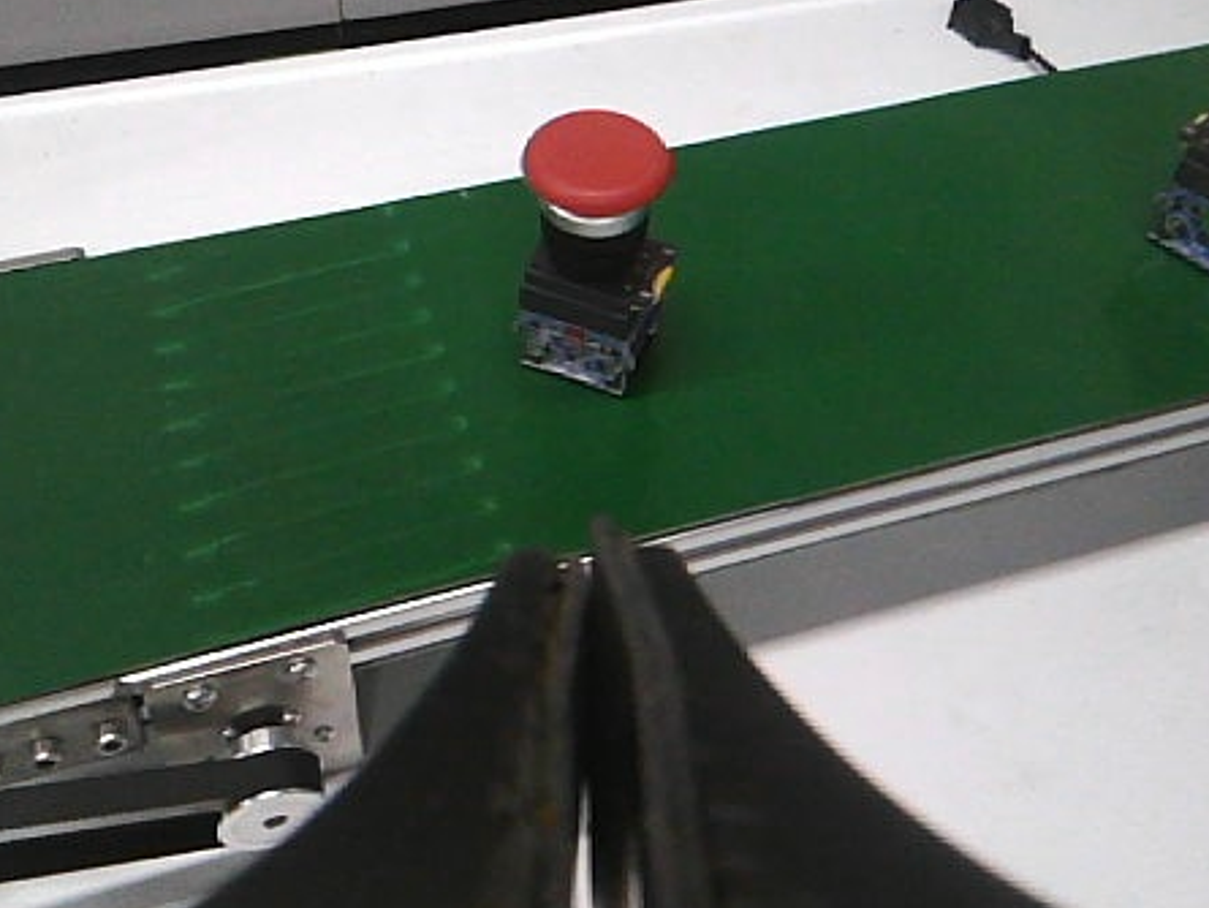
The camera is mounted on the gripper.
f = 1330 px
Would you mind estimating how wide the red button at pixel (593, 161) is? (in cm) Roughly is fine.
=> ~4cm.
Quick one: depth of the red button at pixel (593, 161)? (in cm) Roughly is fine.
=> ~33cm.
